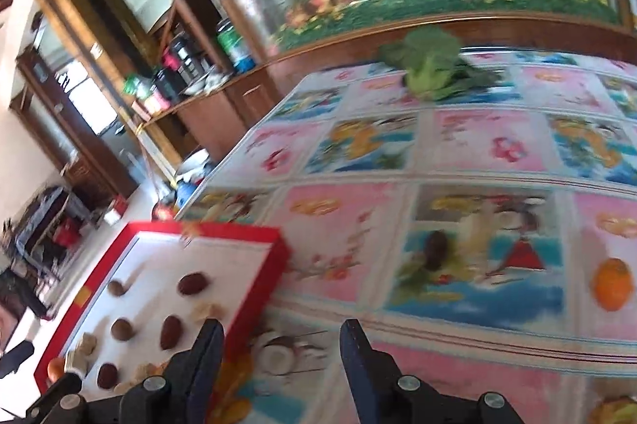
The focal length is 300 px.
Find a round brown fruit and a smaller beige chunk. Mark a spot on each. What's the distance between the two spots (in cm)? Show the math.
Round brown fruit: at (172, 324), depth ~ 23.5 cm
Smaller beige chunk: at (213, 311), depth ~ 23.1 cm
Gap across the image ~ 3.9 cm
Depth gap = 23.5 - 23.1 = 0.4 cm
Distance = sqrt(gap across the image**2 + depth gap**2) = sqrt(3.9**2 + 0.4**2) = 3.9 cm
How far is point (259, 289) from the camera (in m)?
0.220
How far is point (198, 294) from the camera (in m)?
0.264
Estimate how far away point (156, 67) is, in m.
1.672
